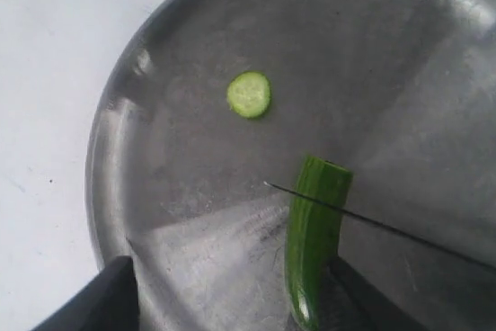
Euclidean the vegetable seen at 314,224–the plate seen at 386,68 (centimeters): 9.6
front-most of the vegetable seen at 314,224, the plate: vegetable
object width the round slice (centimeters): 2.3
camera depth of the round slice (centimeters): 23.4
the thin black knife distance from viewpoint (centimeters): 22.4
